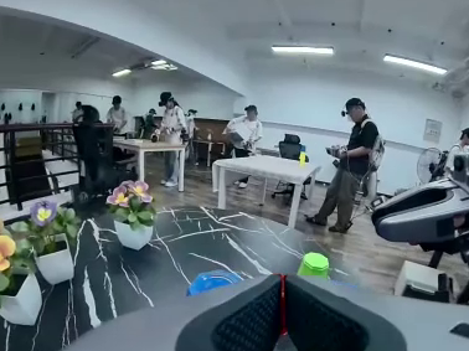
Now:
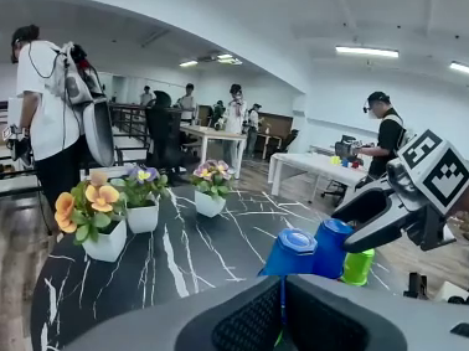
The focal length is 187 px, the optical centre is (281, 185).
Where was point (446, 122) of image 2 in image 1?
[382, 111]
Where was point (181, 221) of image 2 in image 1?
[104, 260]
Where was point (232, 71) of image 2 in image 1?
[167, 77]
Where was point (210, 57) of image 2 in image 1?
[143, 64]
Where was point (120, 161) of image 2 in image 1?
[56, 189]
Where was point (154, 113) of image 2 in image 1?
[82, 131]
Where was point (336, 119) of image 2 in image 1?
[275, 119]
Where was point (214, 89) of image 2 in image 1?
[148, 98]
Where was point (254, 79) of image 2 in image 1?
[191, 85]
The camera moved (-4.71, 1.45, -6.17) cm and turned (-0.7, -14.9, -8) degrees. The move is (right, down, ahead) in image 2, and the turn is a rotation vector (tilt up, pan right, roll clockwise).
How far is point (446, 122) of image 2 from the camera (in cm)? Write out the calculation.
In image 1: (382, 111)
Lens distortion: too large to triangulate
Estimated depth ~ 320.6 cm
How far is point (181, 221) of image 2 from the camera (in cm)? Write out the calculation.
In image 1: (104, 260)
Lens distortion: too large to triangulate
Estimated depth ~ 44.5 cm
